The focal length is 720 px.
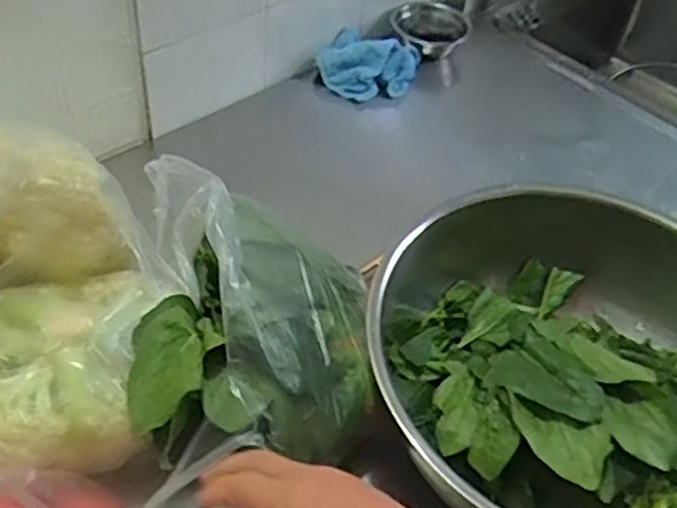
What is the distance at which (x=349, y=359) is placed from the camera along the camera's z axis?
65.1 cm

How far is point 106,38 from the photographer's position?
830mm

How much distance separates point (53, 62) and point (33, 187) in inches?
9.63

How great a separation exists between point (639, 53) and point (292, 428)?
1.397m

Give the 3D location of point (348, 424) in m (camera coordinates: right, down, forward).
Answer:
(0.009, 0.146, 0.613)

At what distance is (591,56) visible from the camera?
169.3 centimetres

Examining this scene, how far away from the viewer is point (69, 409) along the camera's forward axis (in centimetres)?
57.0

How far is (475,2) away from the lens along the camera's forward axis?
1.236 metres

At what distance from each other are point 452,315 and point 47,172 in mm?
413

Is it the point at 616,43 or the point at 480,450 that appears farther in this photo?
the point at 616,43

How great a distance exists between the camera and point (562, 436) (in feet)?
1.809

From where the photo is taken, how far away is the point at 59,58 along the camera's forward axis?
31.90 inches

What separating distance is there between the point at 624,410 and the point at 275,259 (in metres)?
0.331

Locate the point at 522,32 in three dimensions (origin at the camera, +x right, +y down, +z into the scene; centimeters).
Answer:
(32.5, -39.1, 126.5)

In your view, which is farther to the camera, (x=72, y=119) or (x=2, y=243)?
(x=72, y=119)

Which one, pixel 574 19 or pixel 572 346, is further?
pixel 574 19

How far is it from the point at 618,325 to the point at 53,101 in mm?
689

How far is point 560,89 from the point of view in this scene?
114.3cm

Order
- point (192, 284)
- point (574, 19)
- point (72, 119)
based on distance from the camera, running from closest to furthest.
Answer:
point (192, 284) < point (72, 119) < point (574, 19)

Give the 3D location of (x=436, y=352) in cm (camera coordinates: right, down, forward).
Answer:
(9.7, 9.7, 70.2)

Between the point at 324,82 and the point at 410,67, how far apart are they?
0.433 ft

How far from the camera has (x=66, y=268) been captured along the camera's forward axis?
0.696 metres

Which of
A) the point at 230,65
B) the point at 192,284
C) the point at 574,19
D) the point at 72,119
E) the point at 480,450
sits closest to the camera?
the point at 480,450
